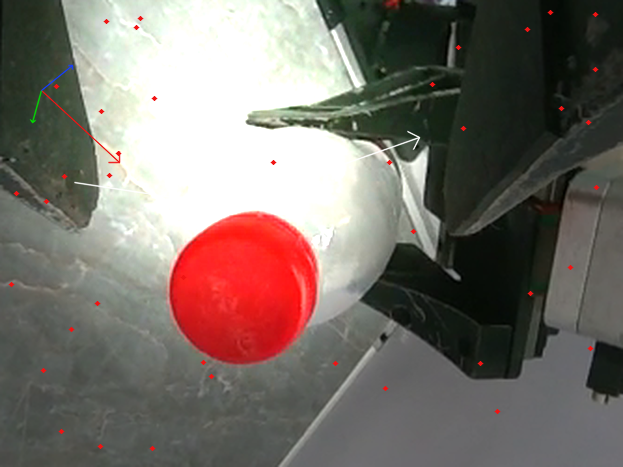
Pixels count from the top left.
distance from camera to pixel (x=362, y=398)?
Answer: about 0.750 m
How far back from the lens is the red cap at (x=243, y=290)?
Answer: about 0.157 m
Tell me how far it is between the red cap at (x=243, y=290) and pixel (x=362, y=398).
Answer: about 0.618 m
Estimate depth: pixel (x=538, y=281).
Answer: about 0.242 m
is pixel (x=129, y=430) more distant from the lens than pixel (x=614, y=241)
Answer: yes
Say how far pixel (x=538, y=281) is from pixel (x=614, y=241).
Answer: about 0.055 m
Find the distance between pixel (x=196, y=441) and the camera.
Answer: about 0.560 m
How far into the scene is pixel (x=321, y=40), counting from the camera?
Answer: about 0.533 m
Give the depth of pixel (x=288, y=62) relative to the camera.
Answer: about 0.516 m
